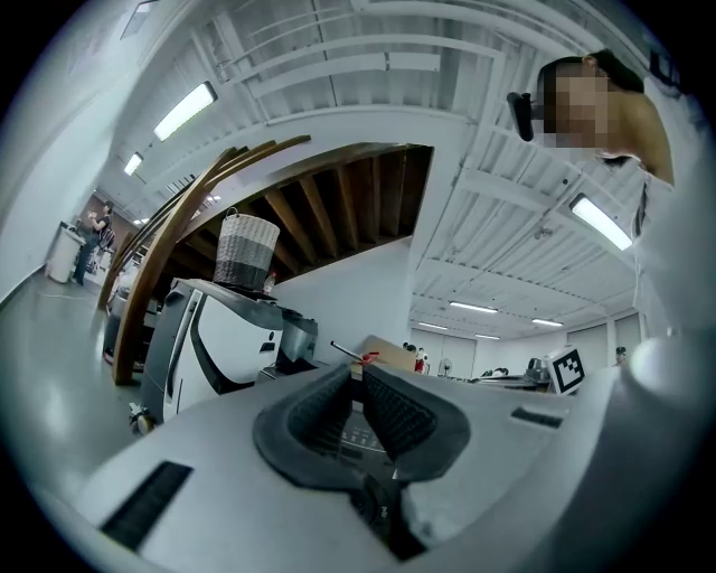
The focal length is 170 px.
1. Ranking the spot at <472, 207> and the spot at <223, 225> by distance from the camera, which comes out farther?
spot at <472, 207>
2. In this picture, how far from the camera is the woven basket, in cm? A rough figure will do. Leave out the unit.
86
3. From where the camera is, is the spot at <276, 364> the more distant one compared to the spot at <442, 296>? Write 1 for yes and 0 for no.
0
